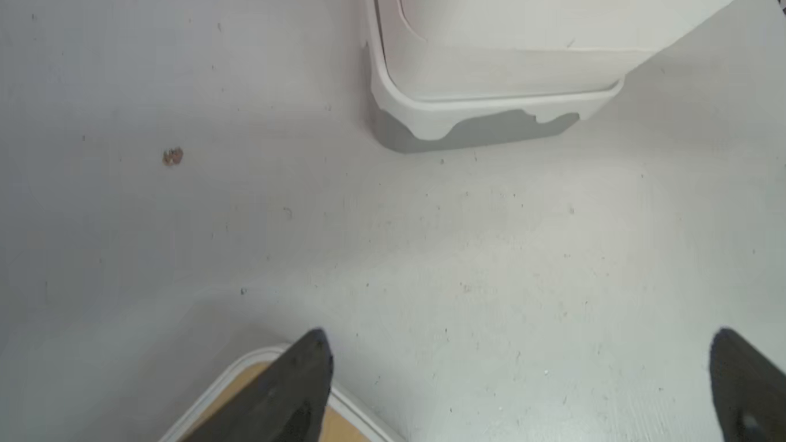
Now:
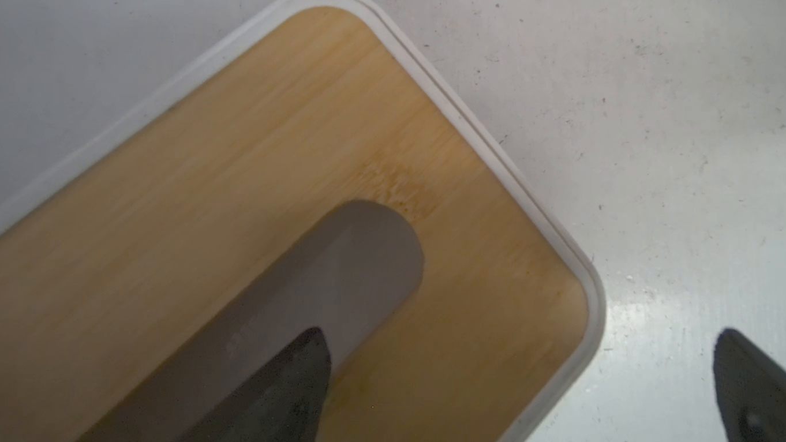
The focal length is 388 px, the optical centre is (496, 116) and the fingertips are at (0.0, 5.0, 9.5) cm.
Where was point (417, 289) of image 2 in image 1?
out of view
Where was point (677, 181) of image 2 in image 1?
[501, 374]
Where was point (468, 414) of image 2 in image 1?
out of view
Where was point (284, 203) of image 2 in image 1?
out of view
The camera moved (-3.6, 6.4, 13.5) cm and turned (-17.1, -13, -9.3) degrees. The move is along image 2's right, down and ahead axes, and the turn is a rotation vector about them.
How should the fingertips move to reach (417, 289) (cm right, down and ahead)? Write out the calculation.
Same point in image 1: out of view, so can't triangulate
Estimated depth ≈ 11.9 cm
Right of the camera ≈ -2.5 cm
Down from the camera ≈ 5.0 cm
From the fingertips = (right, down, depth) − fingertips = (-2.5, 5.0, 11.9) − (0.0, 5.0, 9.5) = (-2.5, 0.0, 2.4) cm
If I closed now, would that point be between the fingertips? no
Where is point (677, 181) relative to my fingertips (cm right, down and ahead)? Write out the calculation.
Same point in image 1: (501, 374)
Lens distortion: small
With the camera's turn undone = (501, 374) rotated by (17.1, 13, 9.3) degrees = (556, 238)
Shift in x = 556 − 677 = -121 px
Pixels from centre = 556 − 496 = 60 px
Depth = (focal length × move right − pixels from centre × move ahead) / shift = (388 × (-3.6) − 60 × 13.5) / (-121) = (-1396.8 − 810) / (-121) = -2206.8 / (-121) = 18.2 cm
Right of the camera ≈ 8.5 cm
Down from the camera ≈ 2.8 cm
From the fingertips = (right, down, depth) − fingertips = (8.5, 2.8, 18.2) − (0.0, 5.0, 9.5) = (8.5, -2.2, 8.7) cm
If I closed now, would that point be between the fingertips? no
